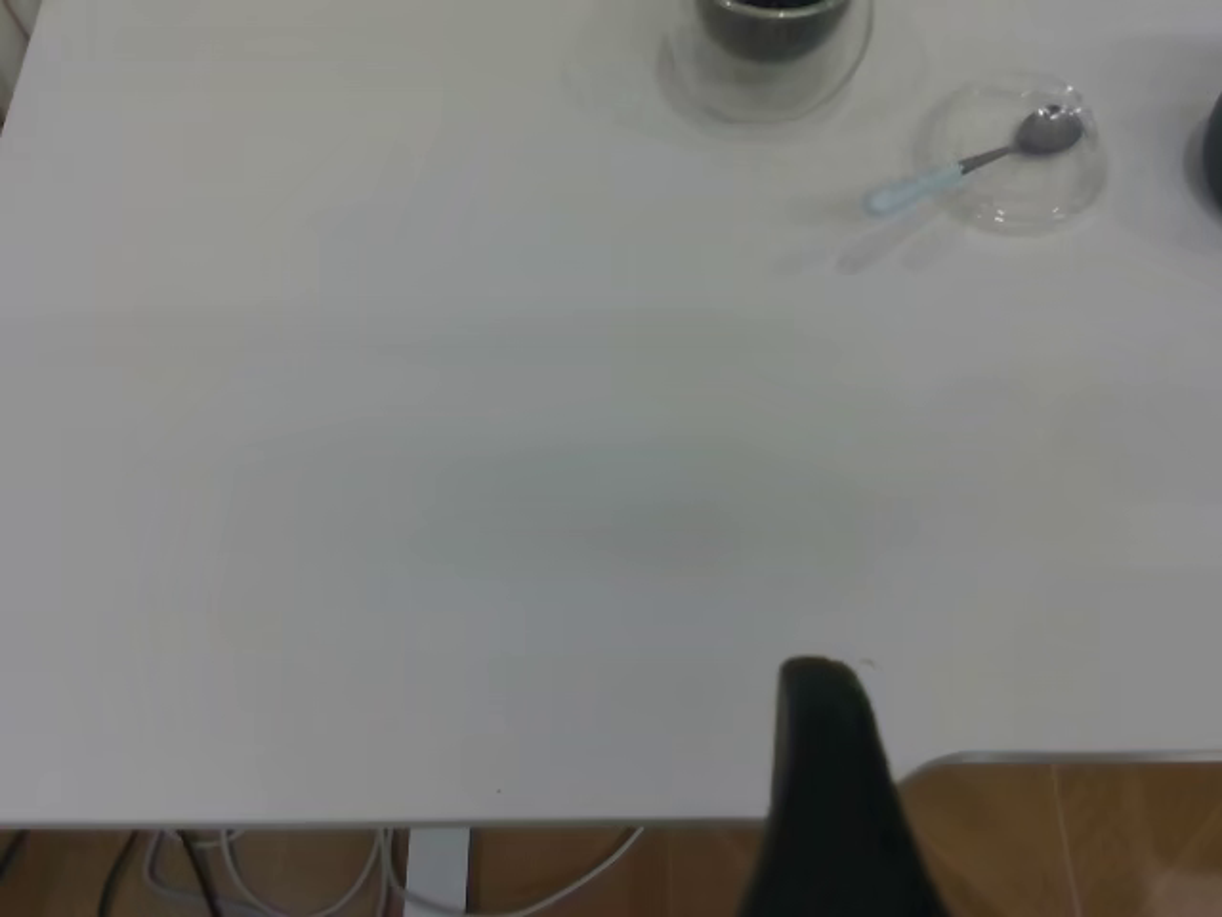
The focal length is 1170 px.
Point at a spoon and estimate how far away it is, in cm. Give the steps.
Position in the image: (1051, 128)
Endpoints: (879, 215), (1079, 116)
Size in the image = √((1079 - 879)² + (215 - 116)²) = 223 px
Real size ≈ 11.6 cm
Distance from the camera = focal length · real size / size in the image = 1170 · 11.6 / 223 = 60.9 cm
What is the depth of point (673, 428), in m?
0.515
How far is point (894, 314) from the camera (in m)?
0.540
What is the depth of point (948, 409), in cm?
51.8
